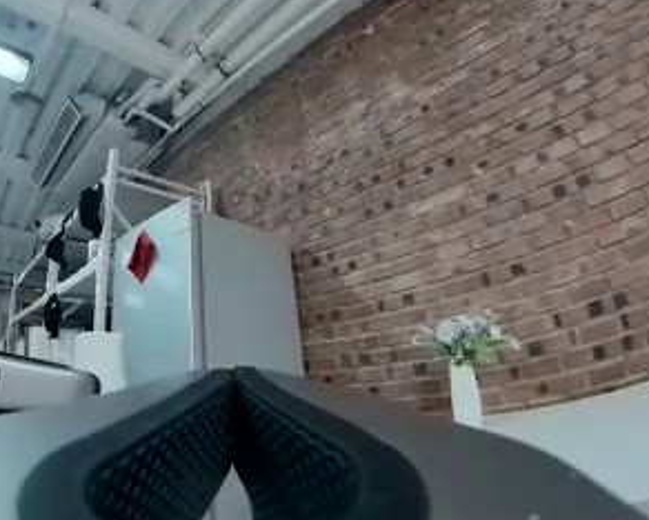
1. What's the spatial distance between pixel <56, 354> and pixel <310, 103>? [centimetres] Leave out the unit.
201.3
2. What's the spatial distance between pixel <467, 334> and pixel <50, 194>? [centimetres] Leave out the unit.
417.6
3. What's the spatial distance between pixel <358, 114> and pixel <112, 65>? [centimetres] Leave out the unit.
176.1
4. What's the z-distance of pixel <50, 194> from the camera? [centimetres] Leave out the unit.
300.1
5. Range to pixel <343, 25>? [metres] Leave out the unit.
1.508
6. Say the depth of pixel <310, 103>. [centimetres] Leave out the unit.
157.9
